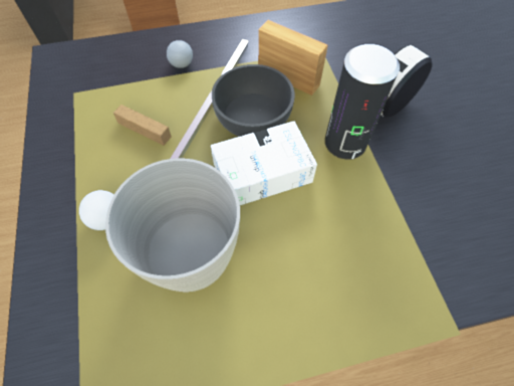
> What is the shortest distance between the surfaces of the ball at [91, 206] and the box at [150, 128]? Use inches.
3.6
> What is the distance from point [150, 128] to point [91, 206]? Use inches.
5.0
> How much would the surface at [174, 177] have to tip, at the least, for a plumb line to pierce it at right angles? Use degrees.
84
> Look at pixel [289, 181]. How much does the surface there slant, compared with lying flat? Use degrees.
90
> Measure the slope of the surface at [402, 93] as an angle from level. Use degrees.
89
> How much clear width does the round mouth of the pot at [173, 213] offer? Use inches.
4.4
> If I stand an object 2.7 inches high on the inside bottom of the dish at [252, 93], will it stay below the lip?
No.
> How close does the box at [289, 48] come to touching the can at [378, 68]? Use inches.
2.5
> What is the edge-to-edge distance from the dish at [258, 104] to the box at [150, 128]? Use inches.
2.4
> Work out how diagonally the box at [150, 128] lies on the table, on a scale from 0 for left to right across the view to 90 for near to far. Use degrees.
30
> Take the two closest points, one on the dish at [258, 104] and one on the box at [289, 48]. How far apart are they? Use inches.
0.9
